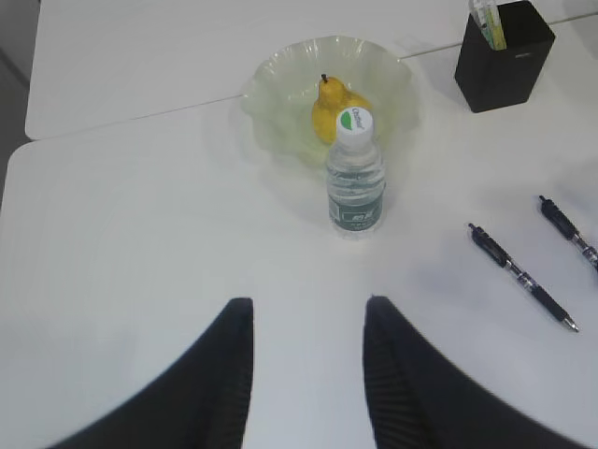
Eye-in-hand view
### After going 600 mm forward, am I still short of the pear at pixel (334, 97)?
nope

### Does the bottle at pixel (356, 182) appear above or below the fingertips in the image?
above

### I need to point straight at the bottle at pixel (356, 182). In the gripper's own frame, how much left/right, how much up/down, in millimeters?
49 mm to the right, 58 mm down

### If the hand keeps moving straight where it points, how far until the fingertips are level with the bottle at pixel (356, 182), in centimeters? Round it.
roughly 31 cm

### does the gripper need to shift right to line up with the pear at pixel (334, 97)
yep

